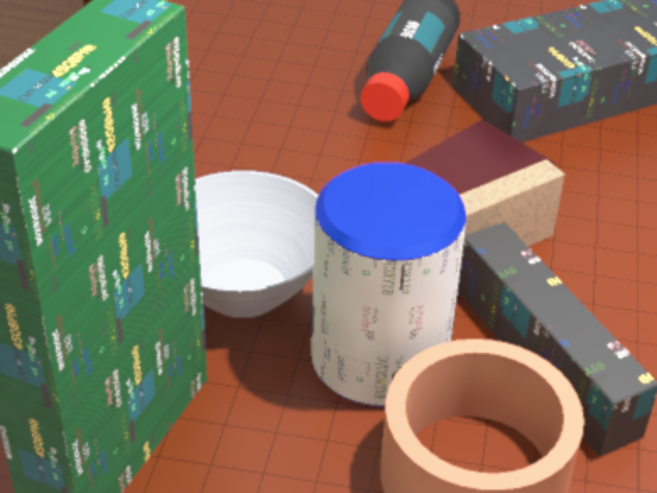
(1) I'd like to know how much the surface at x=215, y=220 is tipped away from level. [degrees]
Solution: 57
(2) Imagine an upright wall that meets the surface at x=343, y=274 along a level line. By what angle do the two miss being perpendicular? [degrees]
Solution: 90
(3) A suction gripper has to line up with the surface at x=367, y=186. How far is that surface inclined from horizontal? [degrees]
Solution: 0
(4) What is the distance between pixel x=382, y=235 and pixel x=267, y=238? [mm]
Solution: 154
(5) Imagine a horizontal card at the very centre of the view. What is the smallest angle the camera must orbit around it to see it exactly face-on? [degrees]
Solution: 49
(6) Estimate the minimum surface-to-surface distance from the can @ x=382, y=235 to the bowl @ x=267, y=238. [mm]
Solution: 5
